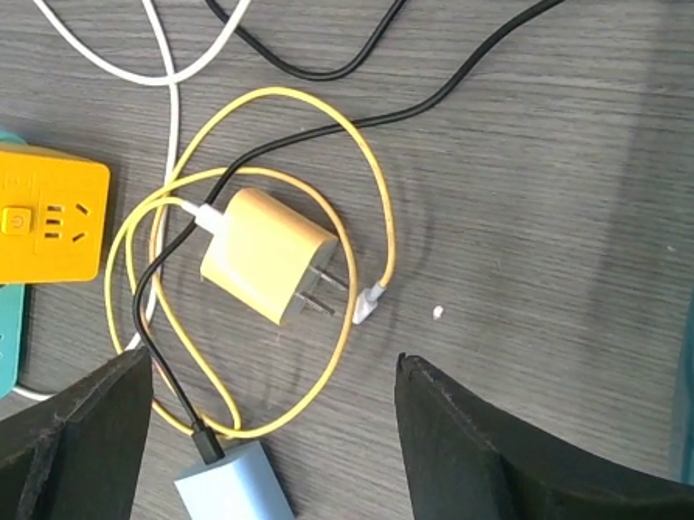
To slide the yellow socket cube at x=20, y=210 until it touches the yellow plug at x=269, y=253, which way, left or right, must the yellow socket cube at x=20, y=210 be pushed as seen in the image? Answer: right
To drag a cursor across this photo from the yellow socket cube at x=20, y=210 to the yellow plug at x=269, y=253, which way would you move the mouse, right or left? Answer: right
